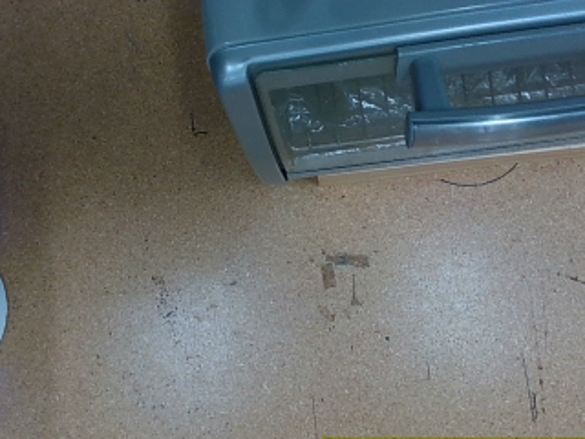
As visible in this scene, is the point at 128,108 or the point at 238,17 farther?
the point at 128,108

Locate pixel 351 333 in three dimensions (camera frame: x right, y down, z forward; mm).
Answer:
(47, 107, 513)

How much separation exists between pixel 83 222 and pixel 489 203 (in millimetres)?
379

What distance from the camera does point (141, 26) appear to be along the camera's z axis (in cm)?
54.4

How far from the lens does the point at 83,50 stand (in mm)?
544

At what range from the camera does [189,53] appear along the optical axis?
1.771 feet

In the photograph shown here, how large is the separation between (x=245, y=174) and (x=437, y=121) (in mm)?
286

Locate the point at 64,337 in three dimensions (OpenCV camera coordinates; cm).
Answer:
(-22.1, 11.2, 52.7)

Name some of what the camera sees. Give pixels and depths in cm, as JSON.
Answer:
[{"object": "oven", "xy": [403, 83], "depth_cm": 31.8}, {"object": "tabletop", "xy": [275, 311], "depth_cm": 51.8}]

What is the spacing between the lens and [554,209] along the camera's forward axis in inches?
20.13

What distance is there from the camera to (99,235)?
53.0 cm

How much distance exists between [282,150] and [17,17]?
1.142 ft

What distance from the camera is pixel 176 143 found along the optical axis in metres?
0.533

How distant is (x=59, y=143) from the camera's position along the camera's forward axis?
1.765 ft

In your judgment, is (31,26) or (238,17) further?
(31,26)

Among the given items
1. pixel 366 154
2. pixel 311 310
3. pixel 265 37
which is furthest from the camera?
pixel 311 310

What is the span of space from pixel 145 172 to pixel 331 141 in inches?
8.49

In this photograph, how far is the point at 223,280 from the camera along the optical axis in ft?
1.713
